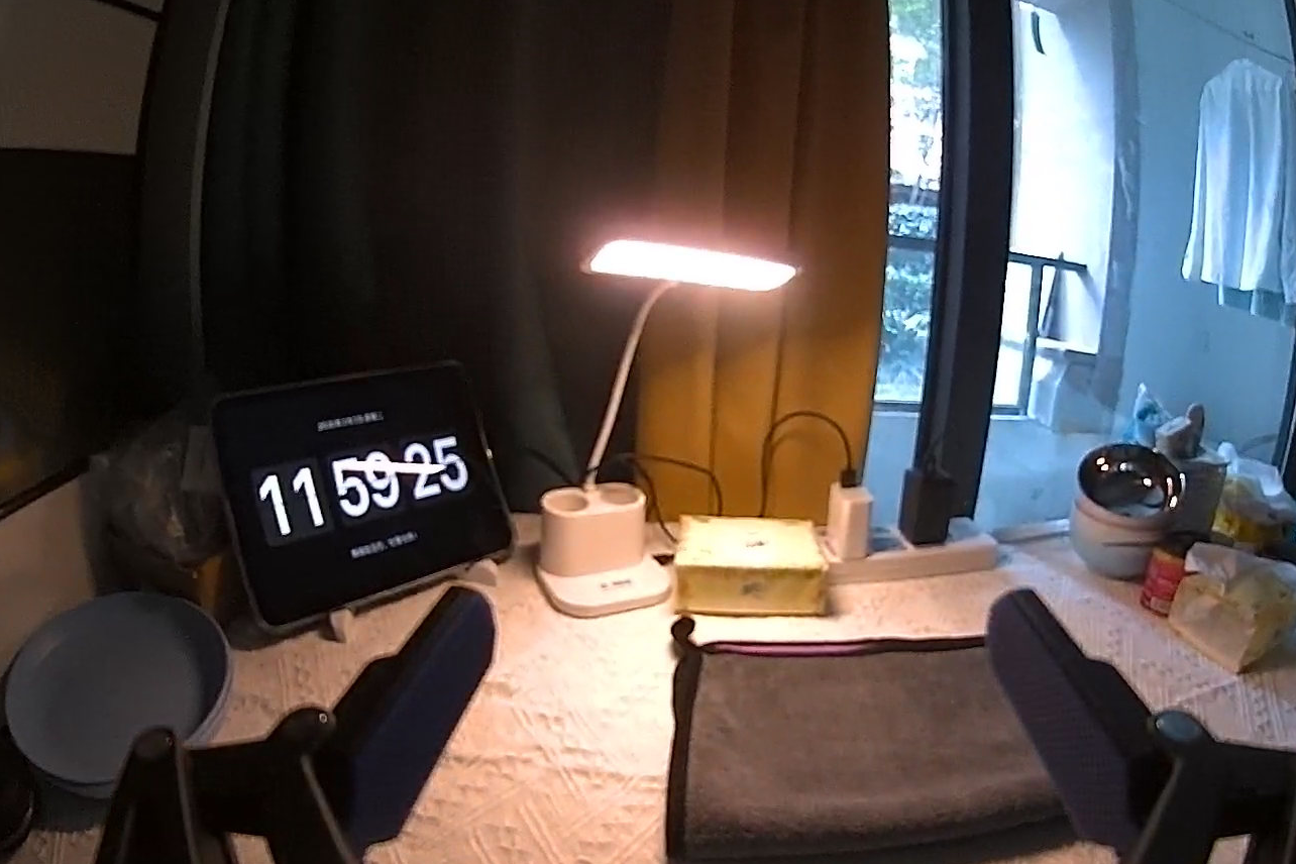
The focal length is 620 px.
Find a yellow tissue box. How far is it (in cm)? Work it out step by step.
Position in the image: (731, 565)
Opposite edges: (673, 566), (827, 566)
Span in the image = 827 − 673 = 154 px
True span ≈ 12.2 cm
Distance from the camera = focal length × true span / span in the image = 620 × 12.2 / 154 = 49.1 cm
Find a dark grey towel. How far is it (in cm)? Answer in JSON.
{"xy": [893, 748], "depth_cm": 32.9}
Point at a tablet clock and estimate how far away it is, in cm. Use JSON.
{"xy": [361, 488], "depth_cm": 43.4}
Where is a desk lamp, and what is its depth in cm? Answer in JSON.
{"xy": [597, 570], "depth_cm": 51.0}
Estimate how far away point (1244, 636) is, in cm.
35.9
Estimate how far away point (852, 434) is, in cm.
59.7
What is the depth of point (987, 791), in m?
0.270
